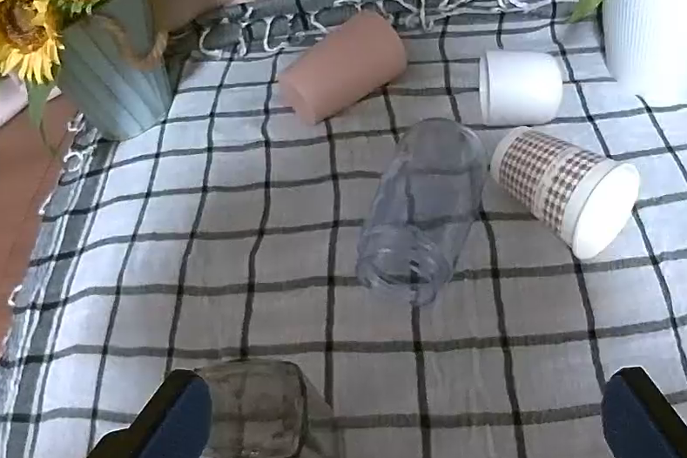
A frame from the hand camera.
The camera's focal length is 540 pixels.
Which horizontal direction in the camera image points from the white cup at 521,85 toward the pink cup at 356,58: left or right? Left
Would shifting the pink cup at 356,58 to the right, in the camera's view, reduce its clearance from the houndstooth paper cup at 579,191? Yes
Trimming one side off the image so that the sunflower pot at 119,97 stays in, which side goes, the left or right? Right
